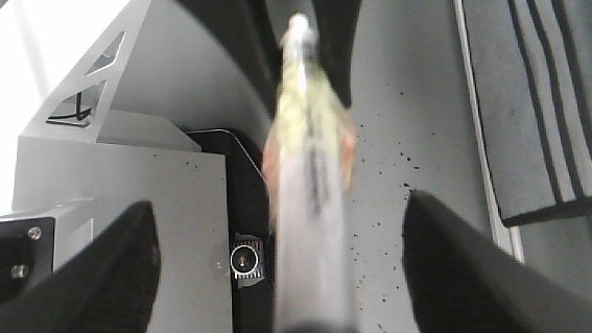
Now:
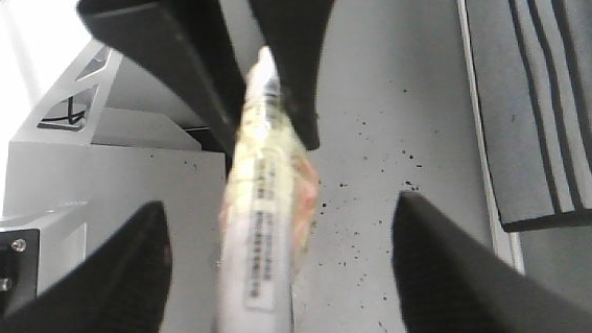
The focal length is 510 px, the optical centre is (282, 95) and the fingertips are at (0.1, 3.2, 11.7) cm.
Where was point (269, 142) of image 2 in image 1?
[312, 92]
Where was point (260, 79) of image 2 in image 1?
[297, 40]
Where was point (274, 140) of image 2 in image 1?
[315, 91]
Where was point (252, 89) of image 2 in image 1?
[290, 48]
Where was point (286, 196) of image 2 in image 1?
[332, 139]
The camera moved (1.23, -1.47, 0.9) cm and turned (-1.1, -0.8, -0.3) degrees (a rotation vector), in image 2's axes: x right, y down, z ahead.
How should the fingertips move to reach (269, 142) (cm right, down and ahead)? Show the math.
Same point in image 1: (312, 92)
Lens distortion: small
Without the rotation = (312, 92) rotated by (1.1, 0.8, 0.3) degrees = (319, 82)
Parallax in y = 82 - 142 = -60 px
Pixels from centre = 82 - 95 = -13 px
Depth = (focal length × move down - pixels from centre × move ahead) / parallax = (510 × (-1.47) - (-13) × 0.9) / (-60) = (-749.7 - (-11.7)) / (-60) = -738 / (-60) = 12.3 cm
Right of the camera = (x - centre x) × depth / focal length = (269 - 282) × 12.3 / 510 = -0.3 cm
Down from the camera = (y - centre y) × depth / focal length = (142 - 95) × 12.3 / 510 = 1.1 cm
From the fingertips = (right, down, depth) - fingertips = (-0.3, 1.1, 12.3) - (0.1, 3.2, 11.7) = (-0.4, -2.1, 0.6) cm
Between the fingers? maybe
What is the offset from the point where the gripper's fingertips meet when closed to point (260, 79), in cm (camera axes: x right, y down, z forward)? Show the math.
Same point in image 1: (297, 40)
Lens distortion: small
Without the rotation = (297, 40) rotated by (1.1, 0.8, 0.3) degrees = (304, 30)
Parallax in y = 30 - 79 = -49 px
Pixels from centre = 30 - 95 = -65 px
Depth = (focal length × move down - pixels from centre × move ahead) / parallax = (510 × (-1.47) - (-65) × 0.9) / (-49) = (-749.7 - (-58.5)) / (-49) = -691.2 / (-49) = 14.1 cm
Right of the camera = (x - centre x) × depth / focal length = (260 - 282) × 14.1 / 510 = -0.6 cm
Down from the camera = (y - centre y) × depth / focal length = (79 - 95) × 14.1 / 510 = -0.4 cm
From the fingertips = (right, down, depth) - fingertips = (-0.6, -0.4, 14.1) - (0.1, 3.2, 11.7) = (-0.7, -3.6, 2.4) cm
Between the fingers? no
